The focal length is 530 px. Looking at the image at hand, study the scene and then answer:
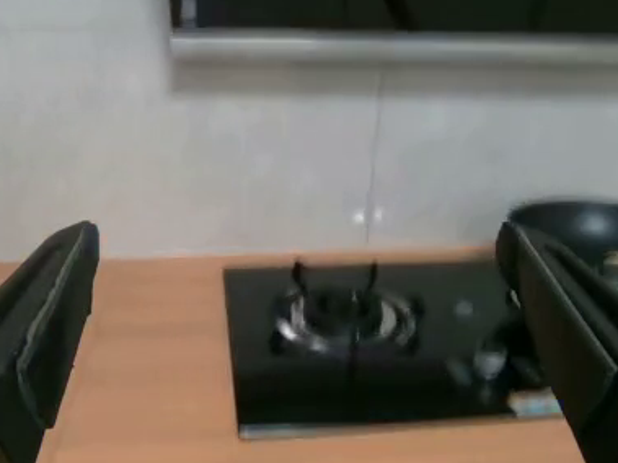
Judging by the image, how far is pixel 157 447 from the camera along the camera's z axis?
528 millimetres

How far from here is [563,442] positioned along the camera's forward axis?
58.9 cm

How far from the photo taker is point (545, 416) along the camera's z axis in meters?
0.623

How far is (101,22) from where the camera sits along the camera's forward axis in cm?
80.9

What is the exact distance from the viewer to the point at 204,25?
0.773m

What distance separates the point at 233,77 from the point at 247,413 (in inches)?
21.60

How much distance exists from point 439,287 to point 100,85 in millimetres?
648

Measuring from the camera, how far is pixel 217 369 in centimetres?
65.6

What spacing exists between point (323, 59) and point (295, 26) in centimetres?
11.1

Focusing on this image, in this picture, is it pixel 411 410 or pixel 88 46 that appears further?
pixel 88 46

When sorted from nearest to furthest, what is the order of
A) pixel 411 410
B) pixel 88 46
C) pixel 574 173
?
pixel 411 410
pixel 88 46
pixel 574 173

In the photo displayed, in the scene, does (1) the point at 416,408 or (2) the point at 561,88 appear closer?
(1) the point at 416,408

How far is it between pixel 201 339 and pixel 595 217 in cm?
71.1

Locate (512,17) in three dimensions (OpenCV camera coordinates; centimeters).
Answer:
(31.1, -33.0, 85.7)

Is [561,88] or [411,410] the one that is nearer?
[411,410]

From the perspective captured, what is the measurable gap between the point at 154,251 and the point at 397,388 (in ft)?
1.757

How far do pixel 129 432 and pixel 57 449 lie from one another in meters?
0.072

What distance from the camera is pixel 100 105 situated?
856 millimetres

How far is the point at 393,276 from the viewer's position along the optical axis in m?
0.932

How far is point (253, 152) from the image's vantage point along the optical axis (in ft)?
3.080

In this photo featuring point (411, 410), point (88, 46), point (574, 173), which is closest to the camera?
point (411, 410)

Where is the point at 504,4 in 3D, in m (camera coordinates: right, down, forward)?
(0.295, -0.345, 0.846)

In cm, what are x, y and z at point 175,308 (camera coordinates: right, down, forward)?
(-20.3, 11.7, 78.9)
